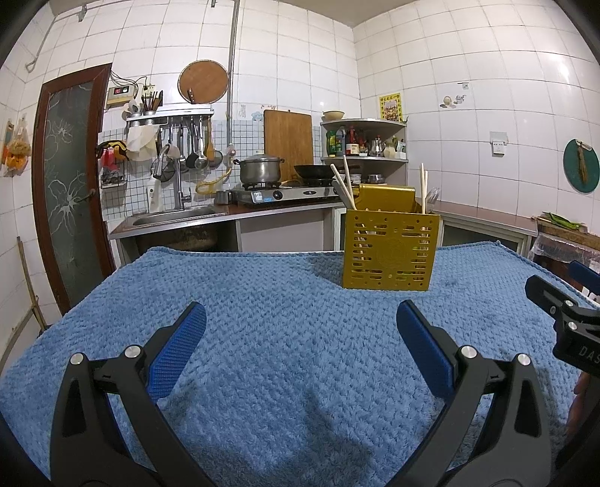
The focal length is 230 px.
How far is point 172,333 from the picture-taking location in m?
0.07

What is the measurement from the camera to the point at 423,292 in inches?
13.32

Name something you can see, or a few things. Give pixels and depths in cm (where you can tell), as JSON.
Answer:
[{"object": "pot", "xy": [260, 169], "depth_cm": 125.1}, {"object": "dark door", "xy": [67, 187]}, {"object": "blue towel", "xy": [284, 307], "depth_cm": 31.5}, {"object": "sink", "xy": [172, 217]}, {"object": "yellow perforated utensil holder", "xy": [390, 251], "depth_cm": 33.9}]

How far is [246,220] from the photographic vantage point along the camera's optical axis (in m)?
1.11

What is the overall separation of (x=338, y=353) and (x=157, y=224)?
0.95 meters

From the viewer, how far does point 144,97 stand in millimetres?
1012

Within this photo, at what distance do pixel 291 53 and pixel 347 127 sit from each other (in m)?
0.84

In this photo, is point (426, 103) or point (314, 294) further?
point (426, 103)

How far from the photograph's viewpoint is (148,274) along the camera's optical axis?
0.40 m

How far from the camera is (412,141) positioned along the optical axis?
1667mm

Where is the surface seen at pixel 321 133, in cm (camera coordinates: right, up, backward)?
(18.7, 91.7, -186.5)

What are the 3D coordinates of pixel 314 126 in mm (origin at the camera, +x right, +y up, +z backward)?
(123, 955, -1810)

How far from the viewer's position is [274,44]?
1.42m

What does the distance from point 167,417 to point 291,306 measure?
0.22 metres

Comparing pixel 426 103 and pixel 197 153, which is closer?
pixel 197 153

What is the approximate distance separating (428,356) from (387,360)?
0.551ft

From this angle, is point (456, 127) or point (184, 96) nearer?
point (184, 96)

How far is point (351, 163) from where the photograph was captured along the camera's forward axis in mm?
1982
